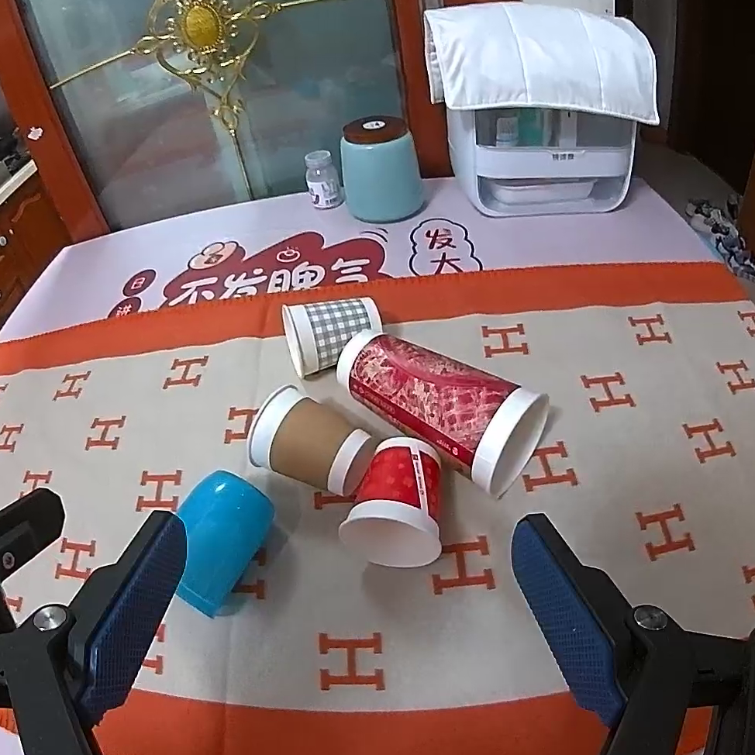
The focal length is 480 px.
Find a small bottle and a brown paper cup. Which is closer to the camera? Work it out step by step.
Small bottle: at (321, 170), depth ≈ 67.8 cm
Brown paper cup: at (299, 440), depth ≈ 37.2 cm
Depths: 37.2 < 67.8
Closer: brown paper cup
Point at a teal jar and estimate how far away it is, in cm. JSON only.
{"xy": [381, 177], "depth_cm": 61.1}
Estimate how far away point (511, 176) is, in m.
0.564
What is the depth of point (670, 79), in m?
2.227
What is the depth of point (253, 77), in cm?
65.7
